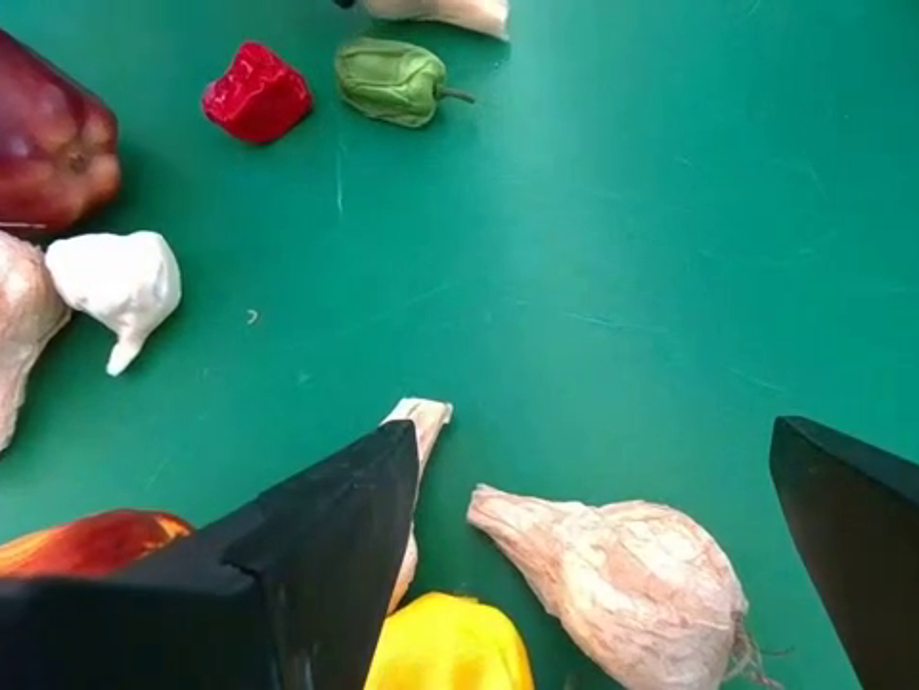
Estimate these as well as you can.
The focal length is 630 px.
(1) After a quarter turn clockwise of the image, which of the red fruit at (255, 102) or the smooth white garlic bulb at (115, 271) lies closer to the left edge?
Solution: The smooth white garlic bulb.
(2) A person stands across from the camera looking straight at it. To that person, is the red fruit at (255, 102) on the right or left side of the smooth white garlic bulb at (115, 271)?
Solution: Left.
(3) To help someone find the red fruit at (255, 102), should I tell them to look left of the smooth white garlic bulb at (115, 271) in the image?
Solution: No.
